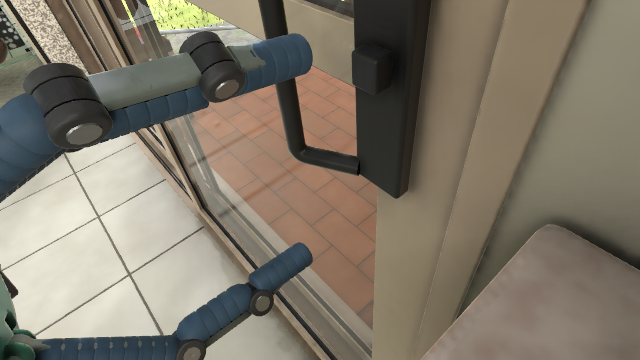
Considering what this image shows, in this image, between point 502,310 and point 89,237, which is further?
point 89,237

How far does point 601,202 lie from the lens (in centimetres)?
14.8

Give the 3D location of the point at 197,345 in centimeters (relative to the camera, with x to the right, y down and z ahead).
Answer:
(-6.1, 8.2, 18.1)

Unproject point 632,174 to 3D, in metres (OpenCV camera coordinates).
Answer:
(0.114, -0.002, 0.133)

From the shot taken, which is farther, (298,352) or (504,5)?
(298,352)

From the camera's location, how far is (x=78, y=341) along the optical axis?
0.519ft

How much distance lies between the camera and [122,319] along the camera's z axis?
1120 millimetres

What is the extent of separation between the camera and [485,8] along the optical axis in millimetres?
149

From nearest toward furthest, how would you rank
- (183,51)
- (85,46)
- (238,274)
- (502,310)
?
(183,51) → (502,310) → (238,274) → (85,46)

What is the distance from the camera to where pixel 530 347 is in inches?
4.90

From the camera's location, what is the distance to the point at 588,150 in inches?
5.54

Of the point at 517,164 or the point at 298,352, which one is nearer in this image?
the point at 517,164

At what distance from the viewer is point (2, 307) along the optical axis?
146mm

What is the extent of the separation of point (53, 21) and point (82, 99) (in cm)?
181.9

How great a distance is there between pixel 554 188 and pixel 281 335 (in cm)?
100.8

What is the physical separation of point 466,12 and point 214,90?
11.3 cm

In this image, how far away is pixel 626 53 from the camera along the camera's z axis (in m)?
0.12

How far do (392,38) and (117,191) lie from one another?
1.60 metres

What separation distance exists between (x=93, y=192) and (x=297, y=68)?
1.68 m

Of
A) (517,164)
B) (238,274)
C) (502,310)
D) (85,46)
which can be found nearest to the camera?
(502,310)

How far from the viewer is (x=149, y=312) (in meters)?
1.13

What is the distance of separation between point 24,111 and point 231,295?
13.5 cm

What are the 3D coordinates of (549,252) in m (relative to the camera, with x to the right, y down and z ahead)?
(0.093, 0.029, 0.148)
